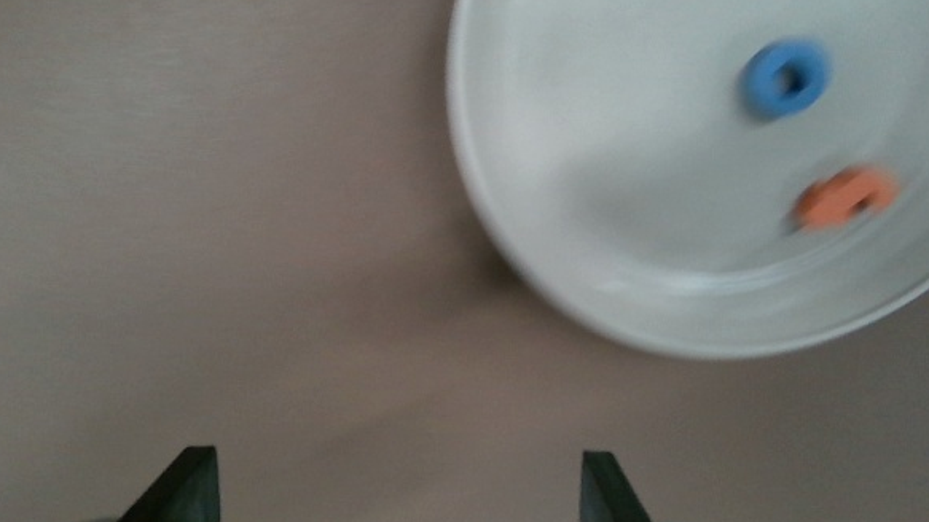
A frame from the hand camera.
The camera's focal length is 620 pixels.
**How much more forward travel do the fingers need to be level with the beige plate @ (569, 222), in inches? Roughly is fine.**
Approx. 3in

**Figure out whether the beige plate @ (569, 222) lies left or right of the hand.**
Right

